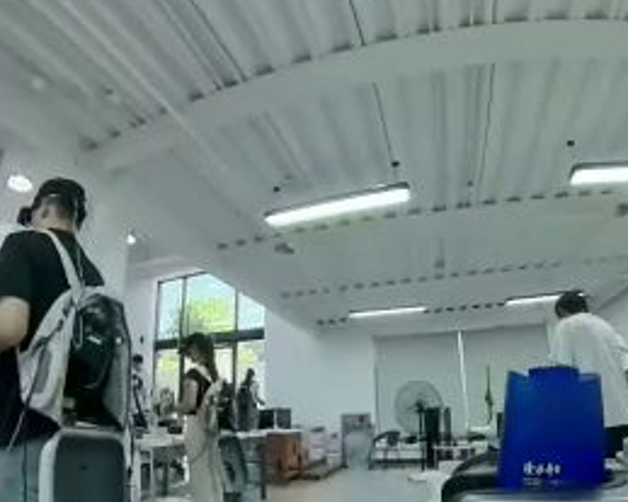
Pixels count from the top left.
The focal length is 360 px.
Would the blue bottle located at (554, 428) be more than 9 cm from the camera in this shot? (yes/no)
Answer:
Yes
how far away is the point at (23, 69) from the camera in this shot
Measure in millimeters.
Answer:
That's 1834 mm.
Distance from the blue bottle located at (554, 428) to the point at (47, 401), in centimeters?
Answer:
About 103.1 cm.
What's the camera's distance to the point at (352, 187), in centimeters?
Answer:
321.8 cm from the camera.
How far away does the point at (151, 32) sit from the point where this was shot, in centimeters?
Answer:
I'd say 183.5 cm.
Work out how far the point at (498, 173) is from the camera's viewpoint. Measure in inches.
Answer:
About 117.3 in from the camera.
